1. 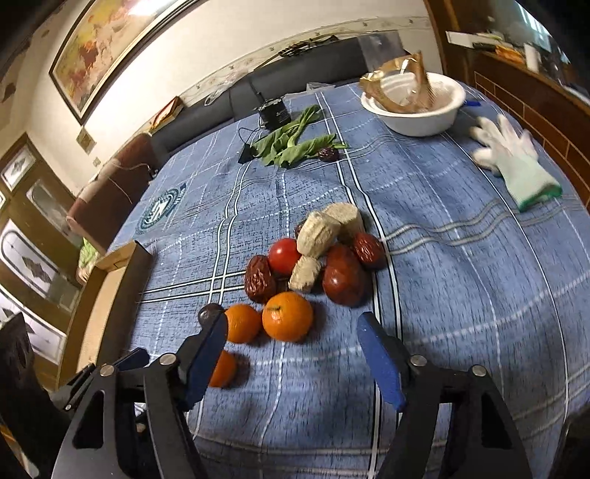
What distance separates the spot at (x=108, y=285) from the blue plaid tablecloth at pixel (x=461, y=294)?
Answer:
51.9 centimetres.
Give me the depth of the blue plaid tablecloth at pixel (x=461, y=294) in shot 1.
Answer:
11.9 centimetres.
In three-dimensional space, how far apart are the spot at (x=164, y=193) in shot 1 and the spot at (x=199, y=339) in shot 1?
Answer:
49.9 centimetres.
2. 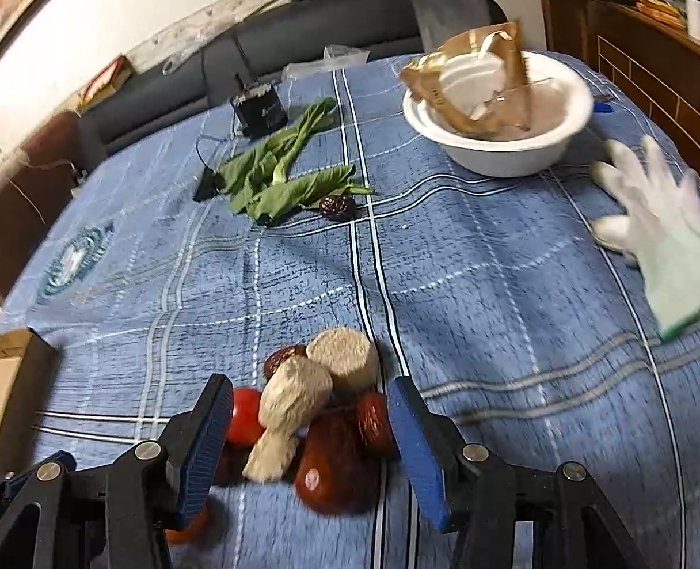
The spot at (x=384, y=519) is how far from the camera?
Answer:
12.6 centimetres.
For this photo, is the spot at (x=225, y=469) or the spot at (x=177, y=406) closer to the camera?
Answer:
The spot at (x=225, y=469).
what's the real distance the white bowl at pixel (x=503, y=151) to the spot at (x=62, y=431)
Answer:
37.5 centimetres.
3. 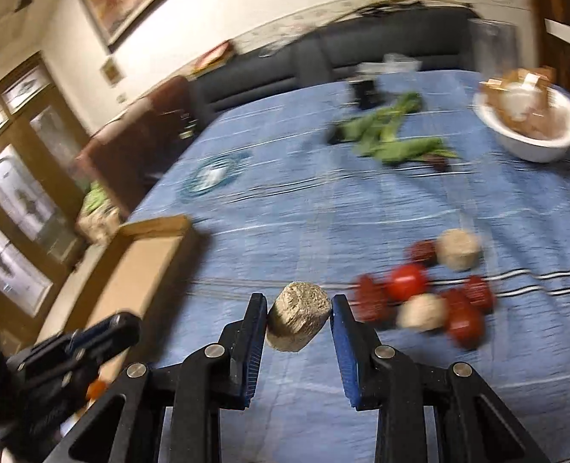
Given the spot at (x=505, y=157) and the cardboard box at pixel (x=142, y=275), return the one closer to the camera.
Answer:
The spot at (x=505, y=157).
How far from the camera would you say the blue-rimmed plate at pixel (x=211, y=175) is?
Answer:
45.7 centimetres.
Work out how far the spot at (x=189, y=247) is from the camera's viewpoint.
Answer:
31.1 centimetres.
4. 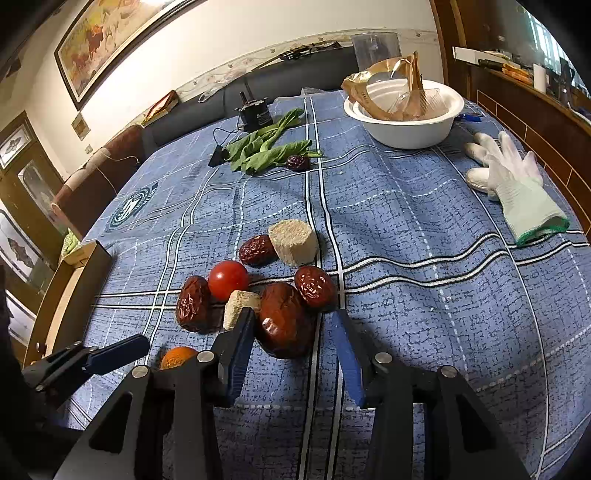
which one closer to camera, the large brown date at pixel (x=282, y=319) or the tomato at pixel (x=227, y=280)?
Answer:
The large brown date.
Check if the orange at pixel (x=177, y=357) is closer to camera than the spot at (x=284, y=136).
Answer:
Yes.
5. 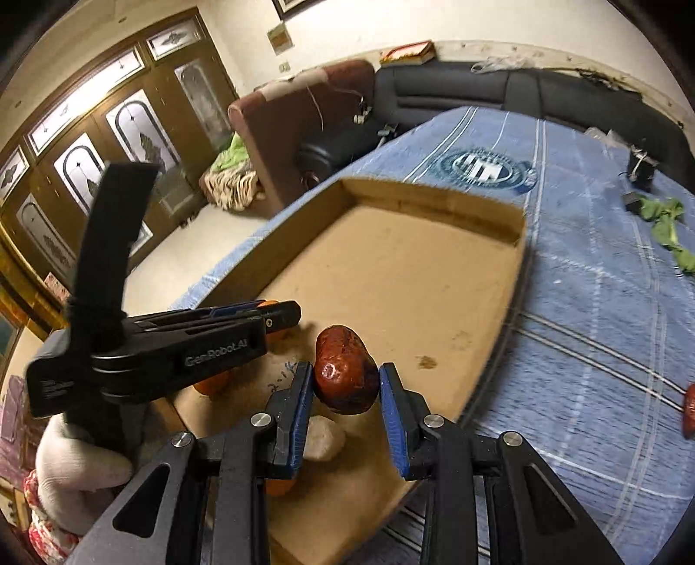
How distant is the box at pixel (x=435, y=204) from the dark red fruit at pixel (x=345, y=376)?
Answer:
18.9 centimetres.
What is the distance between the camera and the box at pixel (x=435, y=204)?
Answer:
22.8 centimetres.
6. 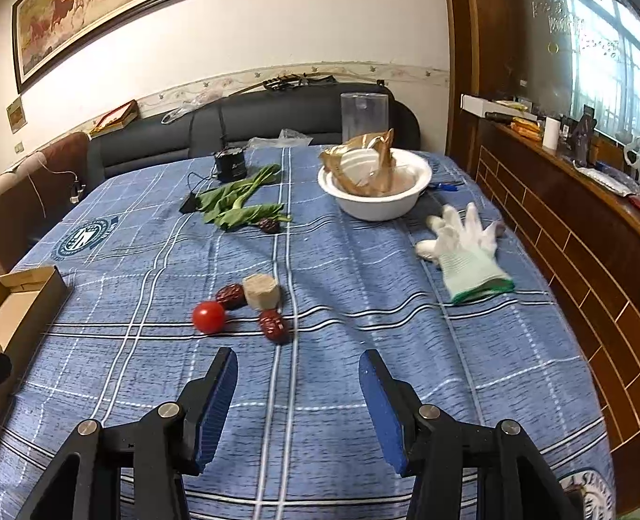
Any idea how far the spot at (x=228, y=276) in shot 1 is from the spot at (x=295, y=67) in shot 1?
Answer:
121.8 centimetres.
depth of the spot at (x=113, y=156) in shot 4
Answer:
117.3 centimetres.
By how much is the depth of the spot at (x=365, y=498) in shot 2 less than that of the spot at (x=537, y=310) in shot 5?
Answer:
2.4 centimetres.
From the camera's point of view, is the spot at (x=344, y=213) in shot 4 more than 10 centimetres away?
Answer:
Yes.
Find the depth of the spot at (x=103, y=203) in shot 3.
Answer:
194.4 centimetres.
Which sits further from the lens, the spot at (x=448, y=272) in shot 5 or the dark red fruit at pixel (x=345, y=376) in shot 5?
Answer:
The spot at (x=448, y=272) in shot 5.
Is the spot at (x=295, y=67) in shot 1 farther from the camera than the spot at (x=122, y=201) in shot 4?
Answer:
Yes.
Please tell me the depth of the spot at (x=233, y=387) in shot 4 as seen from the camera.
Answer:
6.7 centimetres.
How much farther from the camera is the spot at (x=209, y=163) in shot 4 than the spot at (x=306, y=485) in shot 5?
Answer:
19.7 centimetres.
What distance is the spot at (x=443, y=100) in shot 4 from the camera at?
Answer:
16.9 centimetres.
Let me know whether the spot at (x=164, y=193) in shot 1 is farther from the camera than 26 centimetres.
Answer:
Yes.
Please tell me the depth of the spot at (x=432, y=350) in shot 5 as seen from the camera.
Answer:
16.5 centimetres.
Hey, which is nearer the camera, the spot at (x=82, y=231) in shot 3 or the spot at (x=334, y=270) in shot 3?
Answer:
The spot at (x=334, y=270) in shot 3.
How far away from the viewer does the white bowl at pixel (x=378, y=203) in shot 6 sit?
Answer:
31.6 centimetres.
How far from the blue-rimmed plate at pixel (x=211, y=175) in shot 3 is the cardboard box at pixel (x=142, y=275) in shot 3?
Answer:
21.6 centimetres.
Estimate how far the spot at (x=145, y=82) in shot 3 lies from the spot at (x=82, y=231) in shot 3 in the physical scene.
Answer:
170.1 centimetres.
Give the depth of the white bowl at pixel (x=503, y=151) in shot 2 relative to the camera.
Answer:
18.9 centimetres.
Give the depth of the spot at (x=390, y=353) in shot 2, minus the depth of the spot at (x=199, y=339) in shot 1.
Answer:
9.2 centimetres.
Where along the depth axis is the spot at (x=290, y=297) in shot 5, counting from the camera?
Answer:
22.9 centimetres.
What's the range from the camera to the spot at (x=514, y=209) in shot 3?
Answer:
17.6 centimetres.
